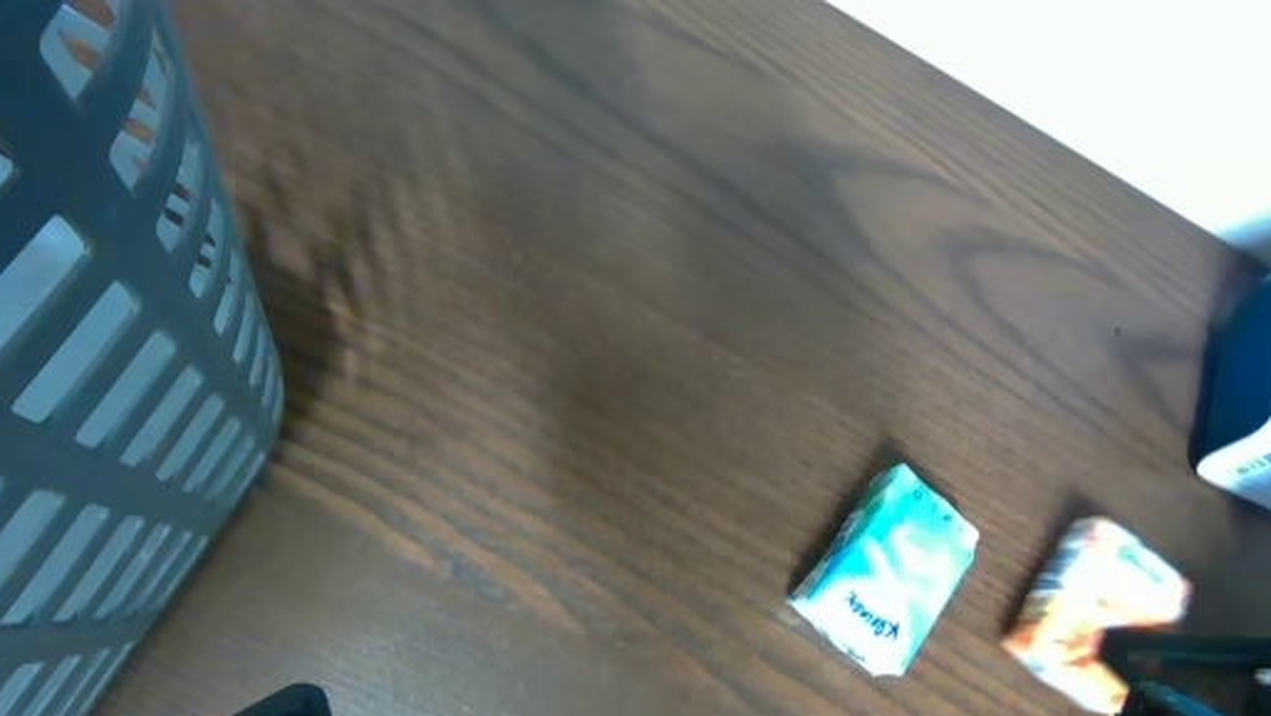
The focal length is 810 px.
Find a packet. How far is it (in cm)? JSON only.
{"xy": [873, 595], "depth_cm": 32.8}
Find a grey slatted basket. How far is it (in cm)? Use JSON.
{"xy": [97, 350], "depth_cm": 18.3}
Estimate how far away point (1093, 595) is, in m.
0.355
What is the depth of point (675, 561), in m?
0.341
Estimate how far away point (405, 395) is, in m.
0.329
